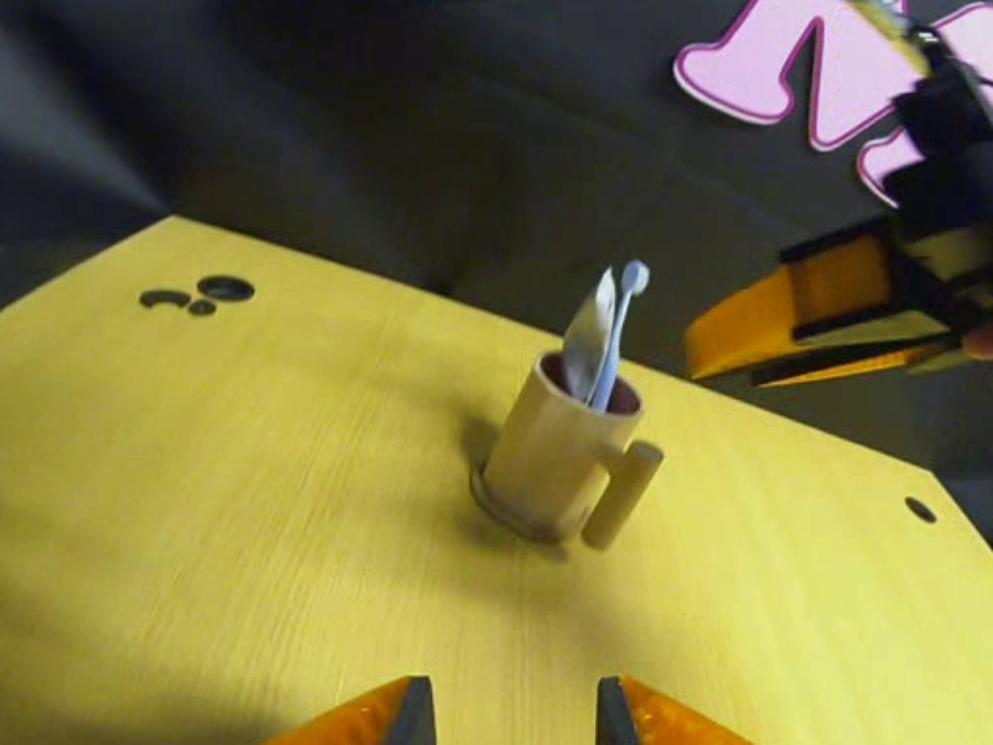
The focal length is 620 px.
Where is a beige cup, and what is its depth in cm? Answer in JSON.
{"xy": [561, 482], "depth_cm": 37.7}
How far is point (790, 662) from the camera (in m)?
0.376
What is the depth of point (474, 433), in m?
0.479
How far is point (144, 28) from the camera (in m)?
0.378
